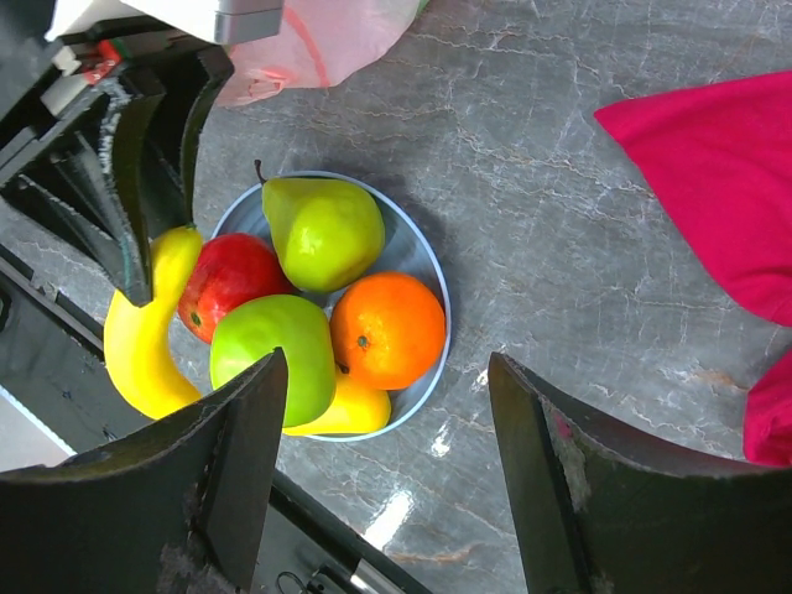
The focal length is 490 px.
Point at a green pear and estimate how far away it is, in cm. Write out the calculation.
Position in the image: (326, 222)
Edge pixels: (271, 235), (384, 235)
Size in the image = 384 - 271 = 113 px
Actual size ≈ 7.1 cm
Distance from the camera = focal length · actual size / size in the image = 490 · 7.1 / 113 = 30.8 cm
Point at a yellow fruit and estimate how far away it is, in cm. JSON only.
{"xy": [359, 408], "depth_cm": 32.7}
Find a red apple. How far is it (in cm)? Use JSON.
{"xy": [238, 271], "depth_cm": 31.4}
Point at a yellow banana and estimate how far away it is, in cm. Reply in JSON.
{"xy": [141, 368], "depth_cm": 28.0}
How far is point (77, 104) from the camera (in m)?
0.173
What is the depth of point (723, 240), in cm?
27.7
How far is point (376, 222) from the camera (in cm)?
30.7
